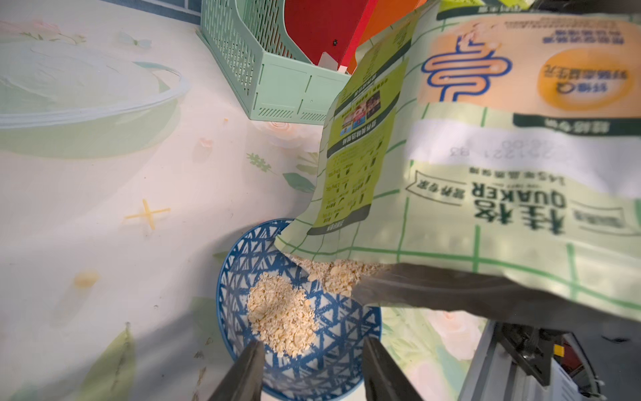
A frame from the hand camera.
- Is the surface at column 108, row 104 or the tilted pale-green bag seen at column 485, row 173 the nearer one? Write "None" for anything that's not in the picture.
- the tilted pale-green bag seen at column 485, row 173
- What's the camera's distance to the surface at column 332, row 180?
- 15.4 centimetres
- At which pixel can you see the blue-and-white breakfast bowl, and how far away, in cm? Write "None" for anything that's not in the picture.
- column 333, row 350, 17.5 centimetres
